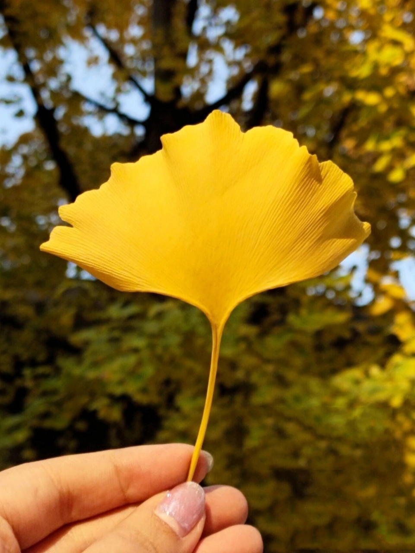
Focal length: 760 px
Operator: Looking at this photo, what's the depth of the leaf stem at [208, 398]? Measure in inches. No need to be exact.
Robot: Looks like 8 inches.
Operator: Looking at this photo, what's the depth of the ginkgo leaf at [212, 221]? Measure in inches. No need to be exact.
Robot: Looks like 8 inches.
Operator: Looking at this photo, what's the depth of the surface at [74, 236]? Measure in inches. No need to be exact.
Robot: Looks like 8 inches.
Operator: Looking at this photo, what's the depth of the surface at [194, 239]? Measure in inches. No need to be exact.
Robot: Looks like 8 inches.
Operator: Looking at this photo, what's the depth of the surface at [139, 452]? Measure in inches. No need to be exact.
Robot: Looks like 10 inches.
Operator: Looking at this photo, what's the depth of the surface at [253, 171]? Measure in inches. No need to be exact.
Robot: Looks like 8 inches.
